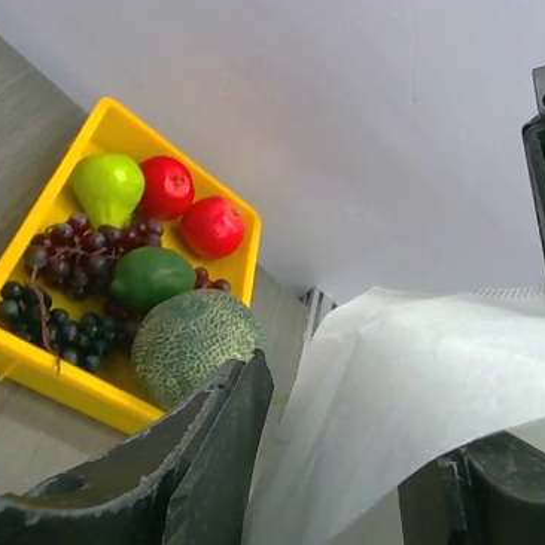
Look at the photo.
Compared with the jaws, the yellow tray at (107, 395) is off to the left.
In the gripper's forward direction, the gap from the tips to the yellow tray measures 16 centimetres.
